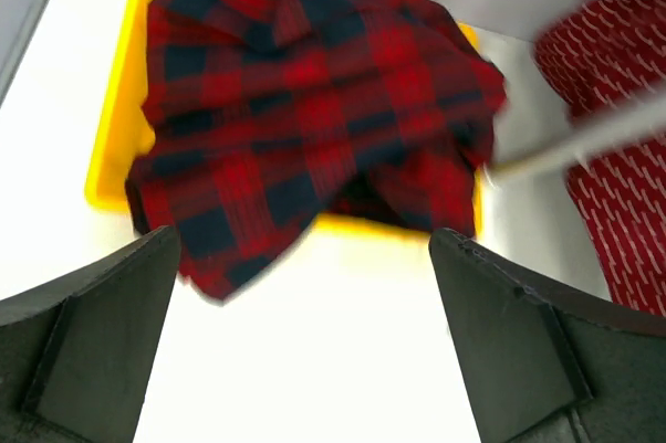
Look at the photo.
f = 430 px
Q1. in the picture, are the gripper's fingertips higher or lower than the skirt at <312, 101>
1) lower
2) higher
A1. 1

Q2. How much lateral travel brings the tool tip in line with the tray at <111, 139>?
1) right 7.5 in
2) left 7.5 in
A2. 2

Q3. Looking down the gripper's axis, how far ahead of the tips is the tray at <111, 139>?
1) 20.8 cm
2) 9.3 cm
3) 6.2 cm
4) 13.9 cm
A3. 1

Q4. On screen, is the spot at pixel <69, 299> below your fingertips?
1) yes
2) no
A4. 1

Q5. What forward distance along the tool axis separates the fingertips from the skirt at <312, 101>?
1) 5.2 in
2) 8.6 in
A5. 2

